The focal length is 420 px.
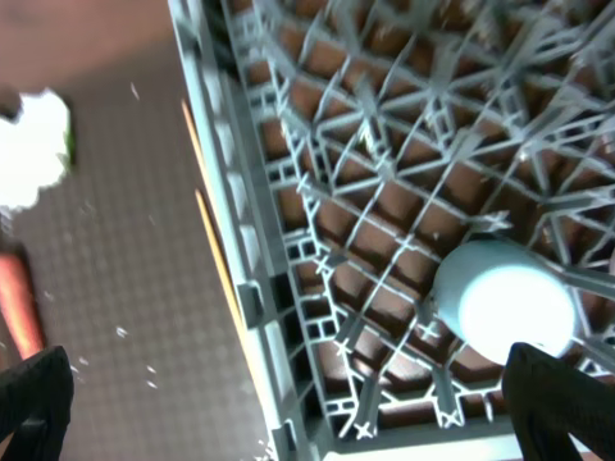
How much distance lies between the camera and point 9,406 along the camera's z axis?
6.9 cm

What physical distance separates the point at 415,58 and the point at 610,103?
13.6cm

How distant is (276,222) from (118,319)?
0.636 feet

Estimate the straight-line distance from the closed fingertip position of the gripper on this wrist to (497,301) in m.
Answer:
0.17

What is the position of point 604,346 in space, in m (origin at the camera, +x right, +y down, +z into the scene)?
(0.203, 0.079, 0.290)

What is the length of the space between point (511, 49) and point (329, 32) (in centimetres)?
14.0

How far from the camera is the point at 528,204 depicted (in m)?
0.31

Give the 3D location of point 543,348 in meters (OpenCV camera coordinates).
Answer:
(0.124, 0.062, 0.222)

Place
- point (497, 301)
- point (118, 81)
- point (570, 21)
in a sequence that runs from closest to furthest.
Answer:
point (497, 301)
point (570, 21)
point (118, 81)

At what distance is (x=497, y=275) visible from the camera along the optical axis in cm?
22.6

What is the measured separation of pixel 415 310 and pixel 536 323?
109mm

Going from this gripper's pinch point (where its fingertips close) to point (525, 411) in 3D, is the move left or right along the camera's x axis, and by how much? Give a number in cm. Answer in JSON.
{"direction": "right", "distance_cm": 4.7}

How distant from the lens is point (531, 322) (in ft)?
0.73

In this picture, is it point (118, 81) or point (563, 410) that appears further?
point (118, 81)

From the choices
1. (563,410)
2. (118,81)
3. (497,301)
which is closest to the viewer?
(563,410)

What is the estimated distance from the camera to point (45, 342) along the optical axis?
0.42 m

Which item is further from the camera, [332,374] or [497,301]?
[332,374]

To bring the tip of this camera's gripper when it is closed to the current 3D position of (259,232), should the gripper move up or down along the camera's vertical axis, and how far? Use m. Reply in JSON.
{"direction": "up", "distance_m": 0.033}

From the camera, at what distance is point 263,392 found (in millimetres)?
265

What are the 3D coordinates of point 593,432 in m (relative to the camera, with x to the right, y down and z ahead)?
(0.045, 0.032, 0.066)

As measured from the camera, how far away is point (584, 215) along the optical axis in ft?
0.99

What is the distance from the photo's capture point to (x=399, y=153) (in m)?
0.33

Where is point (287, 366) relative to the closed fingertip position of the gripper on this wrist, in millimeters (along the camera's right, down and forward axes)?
(-11, 64, 204)

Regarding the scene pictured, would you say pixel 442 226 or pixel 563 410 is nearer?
pixel 563 410

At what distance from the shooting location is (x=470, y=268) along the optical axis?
24.8 centimetres

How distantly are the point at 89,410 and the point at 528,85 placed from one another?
49.0 cm

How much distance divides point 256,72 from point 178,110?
8.5 cm
